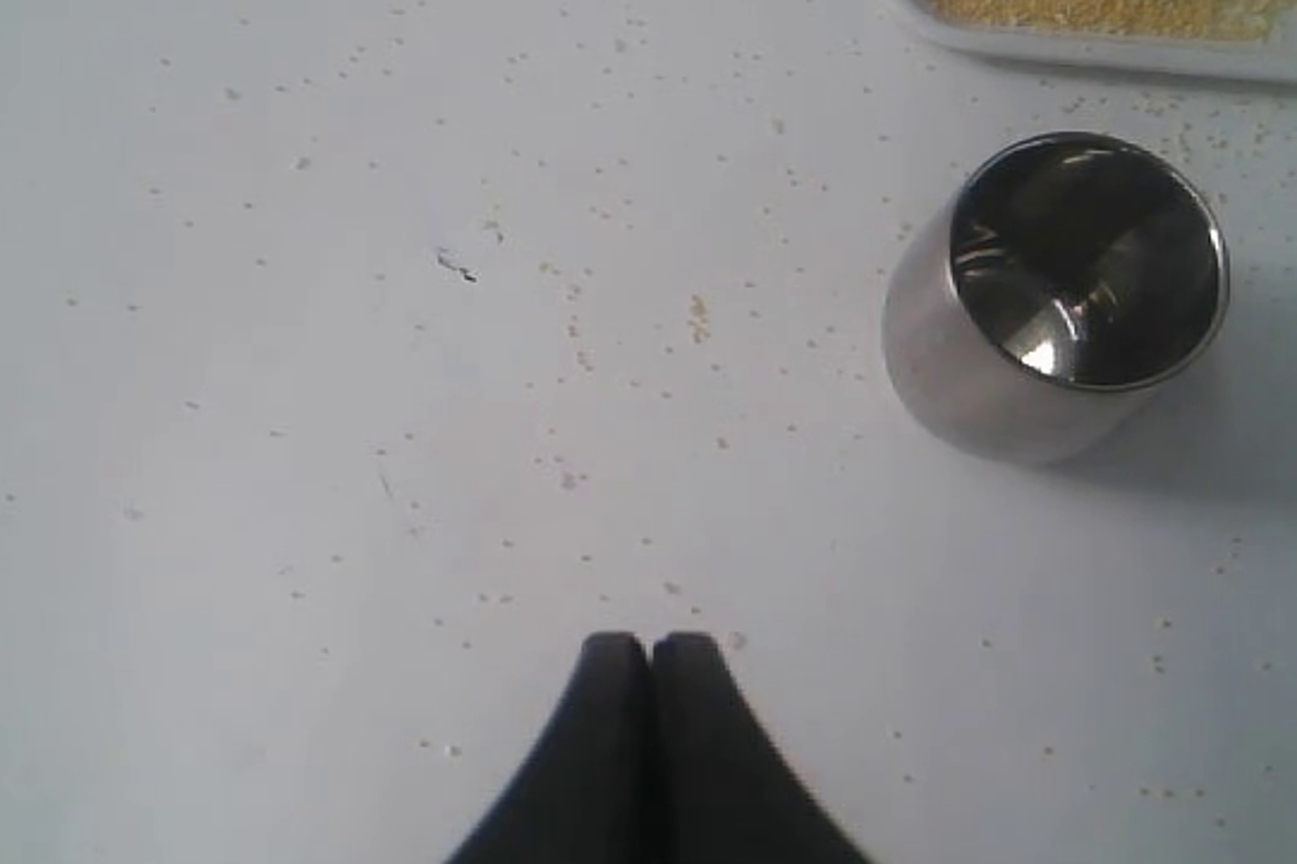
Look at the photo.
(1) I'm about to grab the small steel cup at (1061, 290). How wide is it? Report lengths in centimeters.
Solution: Approximately 8.7 cm.
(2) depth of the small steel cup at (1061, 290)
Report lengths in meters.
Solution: The depth is 0.336 m.
